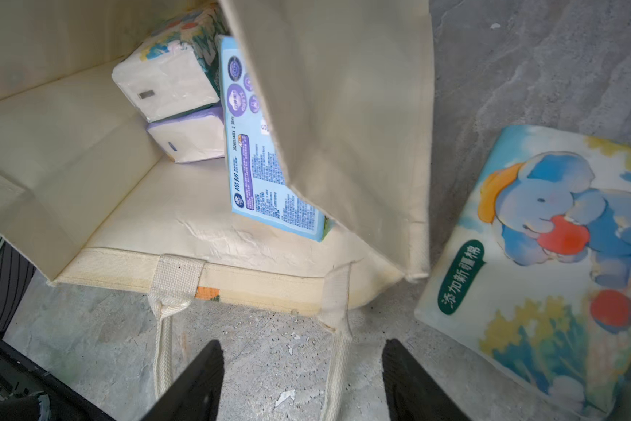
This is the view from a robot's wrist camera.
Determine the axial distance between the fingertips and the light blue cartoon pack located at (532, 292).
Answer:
43 millimetres
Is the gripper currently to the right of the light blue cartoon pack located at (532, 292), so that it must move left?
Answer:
no
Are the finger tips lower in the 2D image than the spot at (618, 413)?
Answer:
no
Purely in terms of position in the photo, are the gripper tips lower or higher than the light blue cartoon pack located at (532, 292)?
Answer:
lower
